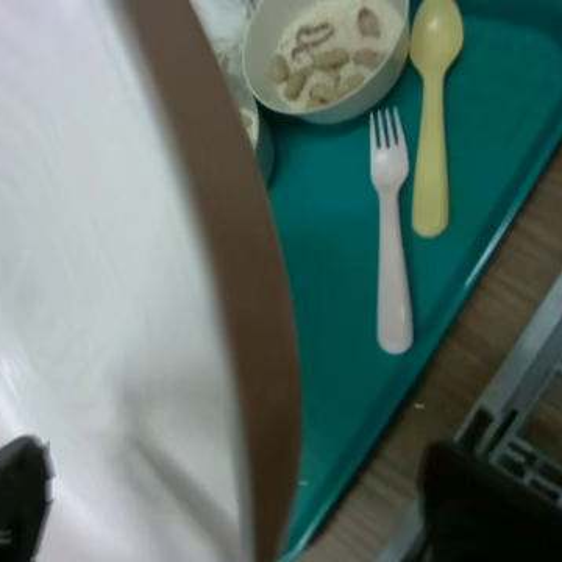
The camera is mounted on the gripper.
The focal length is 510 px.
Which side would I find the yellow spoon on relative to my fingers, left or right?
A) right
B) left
A
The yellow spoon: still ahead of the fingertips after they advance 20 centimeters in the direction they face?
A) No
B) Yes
B
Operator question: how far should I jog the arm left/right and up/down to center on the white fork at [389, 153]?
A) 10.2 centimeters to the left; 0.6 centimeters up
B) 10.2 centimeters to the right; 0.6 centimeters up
B
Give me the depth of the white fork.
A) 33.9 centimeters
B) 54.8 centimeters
A
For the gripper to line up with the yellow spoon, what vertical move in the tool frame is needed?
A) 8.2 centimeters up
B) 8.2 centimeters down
A
